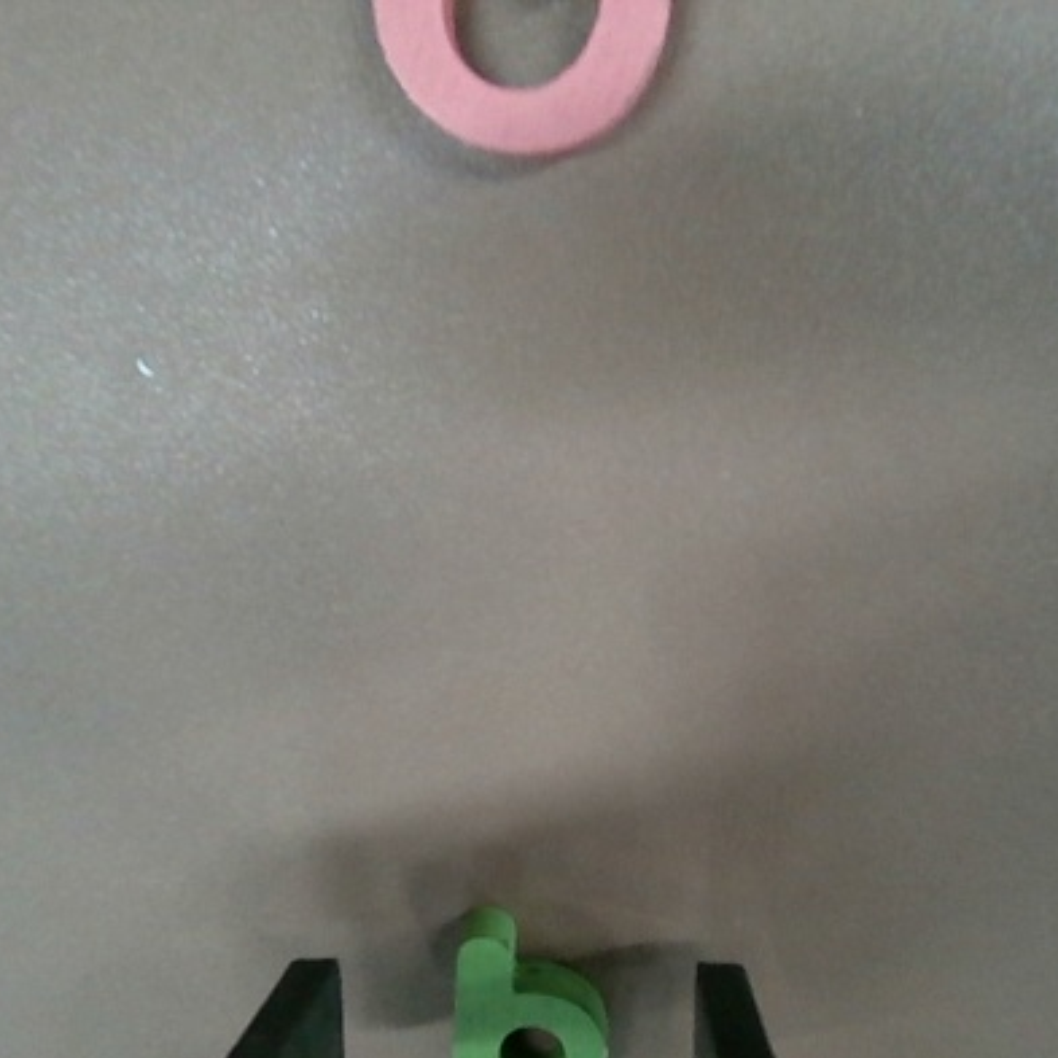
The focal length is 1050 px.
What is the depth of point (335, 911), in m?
0.162
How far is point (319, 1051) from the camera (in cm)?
14.7
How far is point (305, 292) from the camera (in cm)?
13.2
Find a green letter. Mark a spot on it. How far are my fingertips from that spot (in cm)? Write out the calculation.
Where the fingertips would meet: at (513, 1052), depth ≈ 16.4 cm
Green letter: at (520, 1024), depth ≈ 15.8 cm
Forward = object depth − fingertip depth = 15.8 − 16.4 = -0.6 cm
Right of the fingertips ≈ 0.1 cm
Down from the fingertips ≈ -0.7 cm
Straight-line distance = √(forward² + right² + down²) = √((-0.6)² + 0.1² + (-0.7)²) = 0.9 cm
